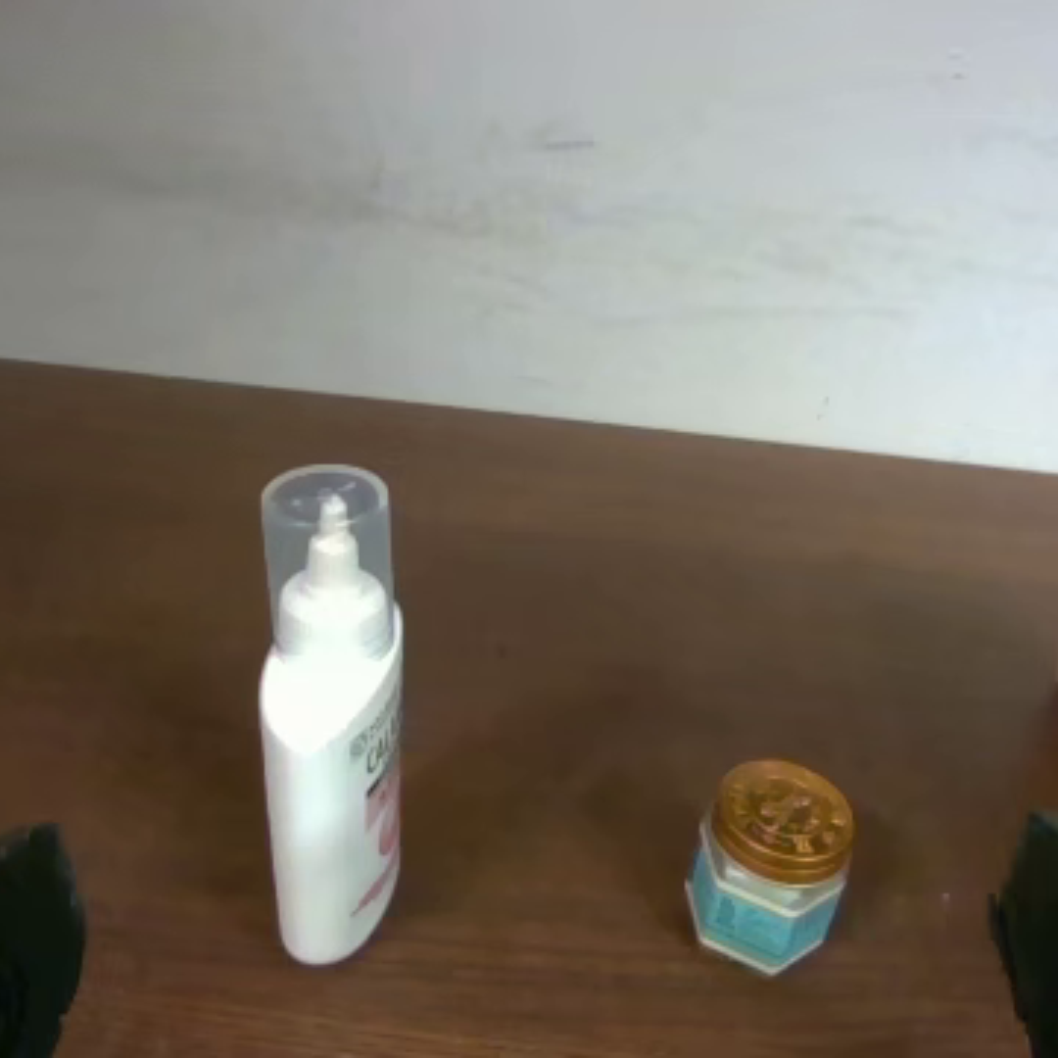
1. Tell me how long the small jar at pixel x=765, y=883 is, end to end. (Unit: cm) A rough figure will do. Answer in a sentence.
I'd say 6 cm.
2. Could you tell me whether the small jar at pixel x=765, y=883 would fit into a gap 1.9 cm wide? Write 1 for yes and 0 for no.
0
